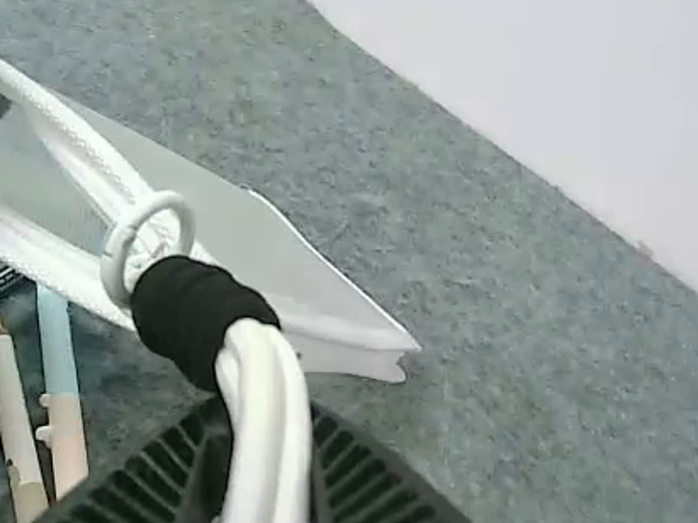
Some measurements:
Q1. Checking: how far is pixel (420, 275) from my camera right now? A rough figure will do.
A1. 17 in

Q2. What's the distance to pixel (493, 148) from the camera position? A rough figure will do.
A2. 21 in

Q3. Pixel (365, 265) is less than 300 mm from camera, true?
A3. no

